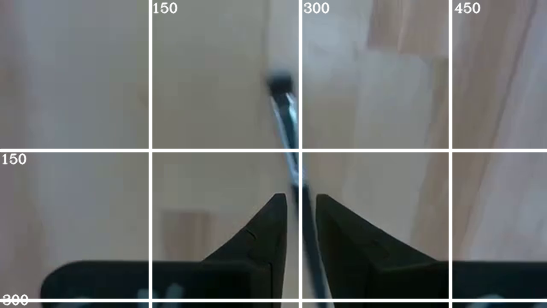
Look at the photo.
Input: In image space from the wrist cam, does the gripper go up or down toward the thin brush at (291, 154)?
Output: up
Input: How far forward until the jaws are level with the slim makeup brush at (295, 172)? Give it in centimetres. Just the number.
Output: 2.8
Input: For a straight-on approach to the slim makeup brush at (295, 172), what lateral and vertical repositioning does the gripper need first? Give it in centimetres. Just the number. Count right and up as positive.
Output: (-0.1, +0.1)
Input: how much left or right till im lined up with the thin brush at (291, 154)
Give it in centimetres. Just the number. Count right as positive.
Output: -0.3
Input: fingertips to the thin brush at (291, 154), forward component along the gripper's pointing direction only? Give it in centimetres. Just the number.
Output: 2.8
